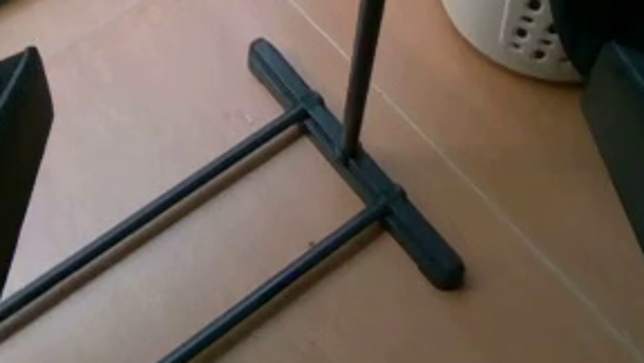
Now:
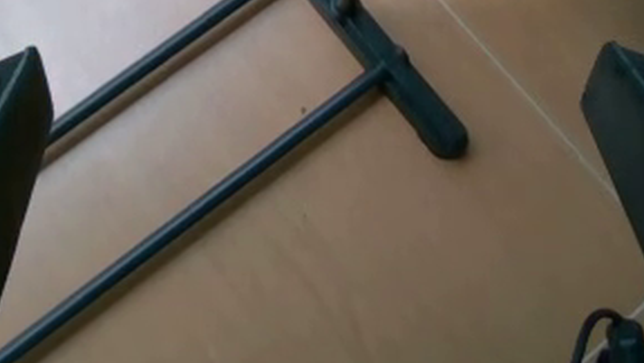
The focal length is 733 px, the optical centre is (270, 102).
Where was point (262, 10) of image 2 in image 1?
[274, 155]
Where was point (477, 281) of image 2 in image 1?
out of view
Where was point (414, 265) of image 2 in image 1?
out of view
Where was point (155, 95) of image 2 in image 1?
[175, 227]
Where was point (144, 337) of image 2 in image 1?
out of view
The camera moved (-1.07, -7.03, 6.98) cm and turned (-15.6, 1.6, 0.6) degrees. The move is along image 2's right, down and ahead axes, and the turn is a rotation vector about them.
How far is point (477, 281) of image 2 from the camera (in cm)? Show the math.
In image 1: out of view, so can't triangulate
Estimated depth ≈ 63.3 cm
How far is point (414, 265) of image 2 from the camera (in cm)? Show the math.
In image 1: out of view, so can't triangulate
Estimated depth ≈ 63.9 cm
